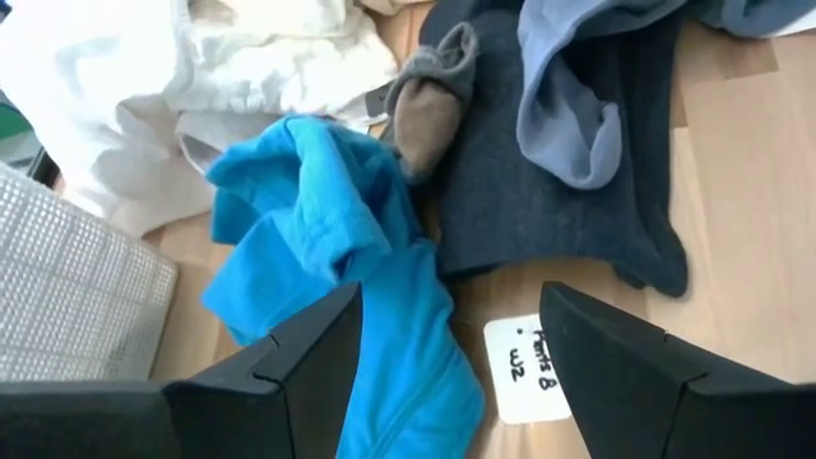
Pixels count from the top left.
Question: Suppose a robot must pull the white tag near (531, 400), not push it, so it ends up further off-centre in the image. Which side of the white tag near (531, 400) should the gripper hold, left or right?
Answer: right

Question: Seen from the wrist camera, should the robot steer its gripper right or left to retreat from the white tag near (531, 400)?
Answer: left

